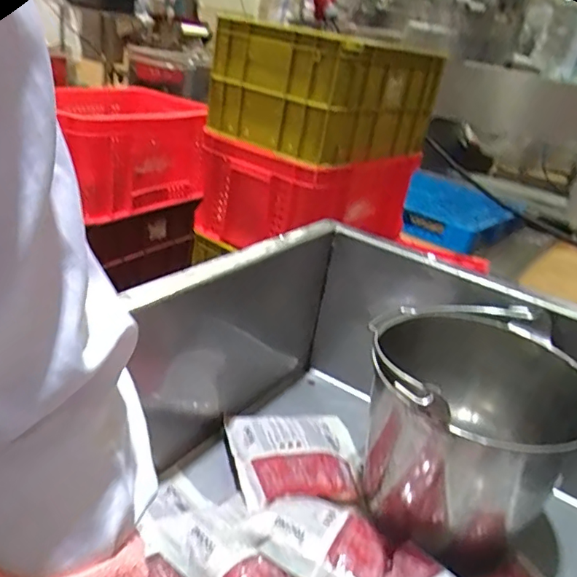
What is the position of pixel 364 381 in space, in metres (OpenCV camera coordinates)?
(0.109, 0.133, 0.757)

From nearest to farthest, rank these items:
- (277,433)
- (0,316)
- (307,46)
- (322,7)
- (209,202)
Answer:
(0,316), (277,433), (307,46), (209,202), (322,7)

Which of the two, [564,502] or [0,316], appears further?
[564,502]

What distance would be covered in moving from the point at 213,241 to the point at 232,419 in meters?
0.713

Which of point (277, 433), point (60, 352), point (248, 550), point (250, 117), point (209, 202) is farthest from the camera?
point (209, 202)

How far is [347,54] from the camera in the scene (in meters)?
1.089

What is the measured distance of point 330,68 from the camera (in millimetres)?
1010

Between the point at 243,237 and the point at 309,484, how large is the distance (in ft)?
2.505

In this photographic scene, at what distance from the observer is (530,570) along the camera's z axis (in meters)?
0.518

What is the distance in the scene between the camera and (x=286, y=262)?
79.4 centimetres

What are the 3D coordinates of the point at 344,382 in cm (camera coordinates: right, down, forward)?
(8.2, 13.9, 77.6)

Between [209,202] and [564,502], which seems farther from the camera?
[209,202]

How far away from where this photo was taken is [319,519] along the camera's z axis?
50.7 centimetres

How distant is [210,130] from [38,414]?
1.068 meters

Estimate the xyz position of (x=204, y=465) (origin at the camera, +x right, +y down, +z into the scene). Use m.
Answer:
(-0.097, 0.205, 0.609)

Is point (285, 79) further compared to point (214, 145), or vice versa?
point (214, 145)

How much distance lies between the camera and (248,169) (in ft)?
3.888

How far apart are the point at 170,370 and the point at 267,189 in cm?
60.3

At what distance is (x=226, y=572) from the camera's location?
454mm

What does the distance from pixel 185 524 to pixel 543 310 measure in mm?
444

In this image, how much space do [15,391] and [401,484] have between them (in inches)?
15.93

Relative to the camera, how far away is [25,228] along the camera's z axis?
0.722 ft

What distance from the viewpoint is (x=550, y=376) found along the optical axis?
1.862 feet
